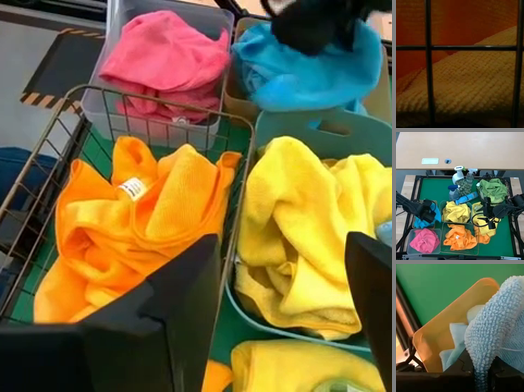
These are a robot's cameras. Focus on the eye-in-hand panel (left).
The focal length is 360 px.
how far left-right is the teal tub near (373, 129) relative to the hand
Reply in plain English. About 15.0 centimeters to the right, I think.
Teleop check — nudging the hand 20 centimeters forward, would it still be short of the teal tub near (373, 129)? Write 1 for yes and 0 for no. 1
